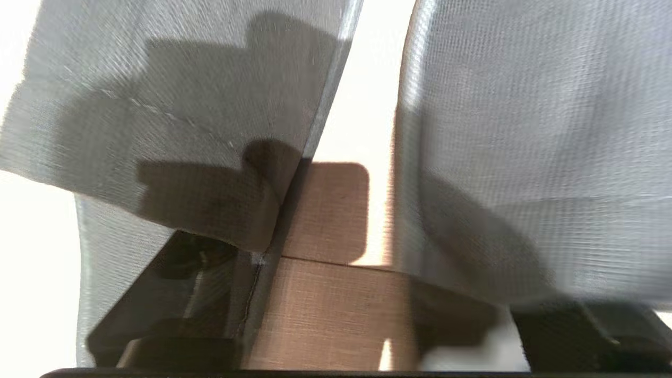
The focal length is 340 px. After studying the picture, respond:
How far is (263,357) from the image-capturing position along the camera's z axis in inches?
6.19

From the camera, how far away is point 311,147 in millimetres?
133

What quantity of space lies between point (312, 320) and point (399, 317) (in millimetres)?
38

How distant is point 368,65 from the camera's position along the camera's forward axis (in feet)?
0.405

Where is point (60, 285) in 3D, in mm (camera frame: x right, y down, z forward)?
(-127, 44, 157)

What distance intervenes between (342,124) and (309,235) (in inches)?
1.97

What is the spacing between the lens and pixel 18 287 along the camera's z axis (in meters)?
0.156

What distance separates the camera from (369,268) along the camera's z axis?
0.485ft

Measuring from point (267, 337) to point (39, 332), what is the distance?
11.1 centimetres

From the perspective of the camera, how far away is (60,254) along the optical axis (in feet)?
0.500

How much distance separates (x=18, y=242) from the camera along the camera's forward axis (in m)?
0.153

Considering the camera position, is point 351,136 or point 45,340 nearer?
point 351,136

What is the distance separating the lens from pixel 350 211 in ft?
0.476

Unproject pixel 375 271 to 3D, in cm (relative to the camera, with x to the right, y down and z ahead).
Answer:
(1.7, 3.5, 14.8)

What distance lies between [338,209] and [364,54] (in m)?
0.062

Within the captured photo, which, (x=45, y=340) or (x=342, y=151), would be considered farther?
(x=45, y=340)

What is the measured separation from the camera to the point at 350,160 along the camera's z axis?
0.452 ft

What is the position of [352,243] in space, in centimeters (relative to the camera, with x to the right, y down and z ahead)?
(0.7, 2.3, 14.8)

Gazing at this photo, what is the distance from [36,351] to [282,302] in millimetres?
125

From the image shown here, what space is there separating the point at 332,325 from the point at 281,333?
0.078ft
